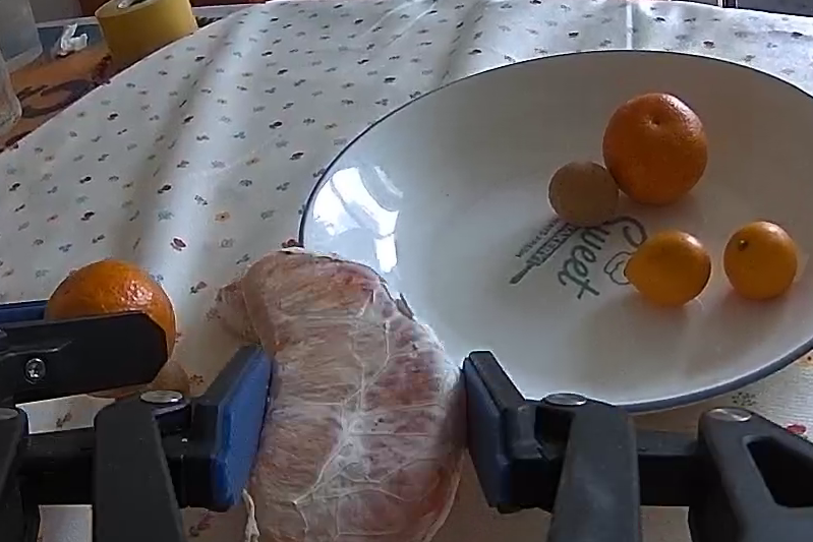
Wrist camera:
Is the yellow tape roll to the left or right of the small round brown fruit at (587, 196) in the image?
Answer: Left.
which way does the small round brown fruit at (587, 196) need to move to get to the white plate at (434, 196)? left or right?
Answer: Left.
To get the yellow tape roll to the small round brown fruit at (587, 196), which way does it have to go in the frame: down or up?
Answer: Down.
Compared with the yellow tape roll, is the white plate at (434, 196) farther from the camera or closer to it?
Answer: Closer.
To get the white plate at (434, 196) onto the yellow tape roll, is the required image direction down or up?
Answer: Up.
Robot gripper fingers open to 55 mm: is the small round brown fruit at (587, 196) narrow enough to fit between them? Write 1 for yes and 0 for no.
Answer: 1
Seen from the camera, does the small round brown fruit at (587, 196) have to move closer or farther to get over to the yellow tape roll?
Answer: Farther.
